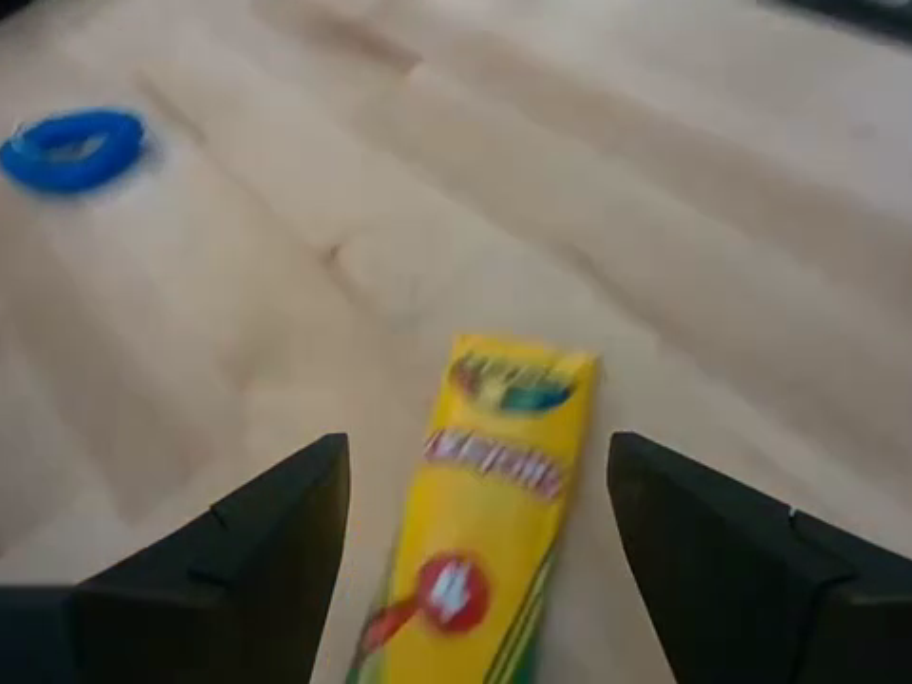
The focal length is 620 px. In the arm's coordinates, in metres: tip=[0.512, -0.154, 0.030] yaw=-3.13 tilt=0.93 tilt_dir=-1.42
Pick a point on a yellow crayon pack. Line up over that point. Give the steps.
Yellow crayon pack: pixel (449, 629)
Going straight down, the gripper lands at: (494, 492)
Error right in the picture ≈ -0.010 m
Error up in the picture ≈ -0.026 m
Picture right, in the arm's axes = (cos(yaw), sin(yaw)) = (cos(-3.13), sin(-3.13)) = (-1.000, -0.012)
Picture up, in the arm's axes = (-sin(yaw), cos(yaw)) = (0.012, -1.000)
Move = error right × picture right + error up × picture up = -0.010 × (-1.000, -0.012) + (-0.026) × (0.012, -1.000) = (0.010, 0.026) m
Target = tip + move = (0.512, -0.154) + (0.010, 0.026) = (0.522, -0.128) m
Length of the move = √(0.010² + 0.026²) = 0.028 m
Lined up before the move (within 0.02 m)? 0.028 ≥ 0.02, so no
